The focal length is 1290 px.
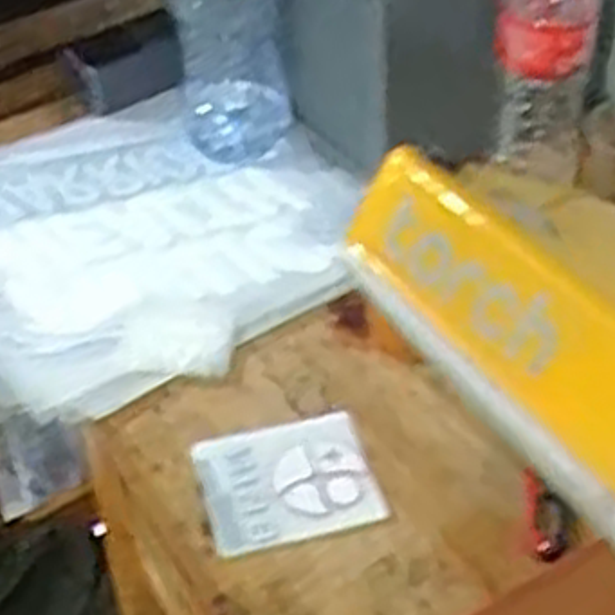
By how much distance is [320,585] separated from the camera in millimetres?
748

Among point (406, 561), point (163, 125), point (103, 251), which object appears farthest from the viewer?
point (163, 125)

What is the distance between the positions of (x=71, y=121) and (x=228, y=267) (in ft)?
0.743

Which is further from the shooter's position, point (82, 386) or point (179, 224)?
point (179, 224)

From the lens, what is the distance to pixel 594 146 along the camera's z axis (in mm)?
927

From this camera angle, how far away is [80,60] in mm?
1118

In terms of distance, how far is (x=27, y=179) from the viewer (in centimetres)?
102.4

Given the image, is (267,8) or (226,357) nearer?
(226,357)

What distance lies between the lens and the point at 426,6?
3.020 feet

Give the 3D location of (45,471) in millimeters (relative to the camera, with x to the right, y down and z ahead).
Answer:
(-321, 201, 1575)

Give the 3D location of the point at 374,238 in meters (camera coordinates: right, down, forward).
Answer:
(0.019, -0.020, 0.369)

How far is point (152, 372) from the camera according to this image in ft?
2.822

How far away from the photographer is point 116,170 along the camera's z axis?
3.364ft

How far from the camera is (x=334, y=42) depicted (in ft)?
3.113

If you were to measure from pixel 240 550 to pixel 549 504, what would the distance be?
185 millimetres

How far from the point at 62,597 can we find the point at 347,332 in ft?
1.252

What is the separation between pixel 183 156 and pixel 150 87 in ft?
0.390

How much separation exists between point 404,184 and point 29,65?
885 mm

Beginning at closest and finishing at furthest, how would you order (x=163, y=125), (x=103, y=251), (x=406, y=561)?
(x=406, y=561) < (x=103, y=251) < (x=163, y=125)

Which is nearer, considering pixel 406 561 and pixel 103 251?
pixel 406 561

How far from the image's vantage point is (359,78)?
0.964 meters

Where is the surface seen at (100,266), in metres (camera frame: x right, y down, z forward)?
(-0.151, -0.030, 0.927)

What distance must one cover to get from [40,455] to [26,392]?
73.5cm
